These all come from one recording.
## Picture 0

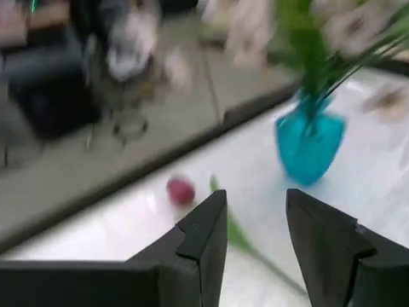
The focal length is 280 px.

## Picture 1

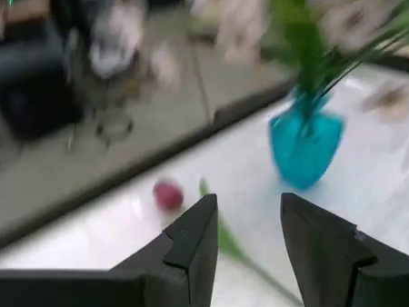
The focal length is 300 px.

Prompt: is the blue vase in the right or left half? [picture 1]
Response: right

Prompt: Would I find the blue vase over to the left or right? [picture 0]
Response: right

